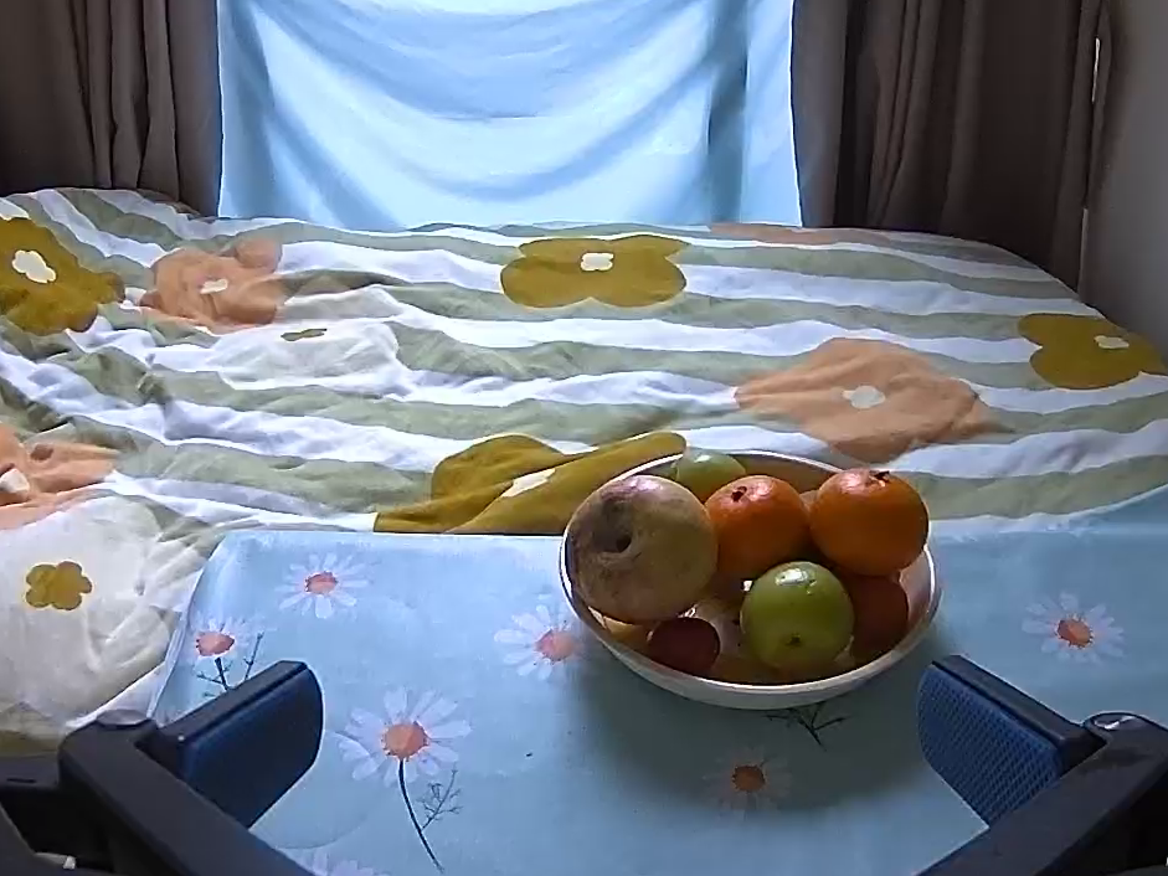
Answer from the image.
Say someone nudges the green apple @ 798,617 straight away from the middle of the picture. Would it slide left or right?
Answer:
right
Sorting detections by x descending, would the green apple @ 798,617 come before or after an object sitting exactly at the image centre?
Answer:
before
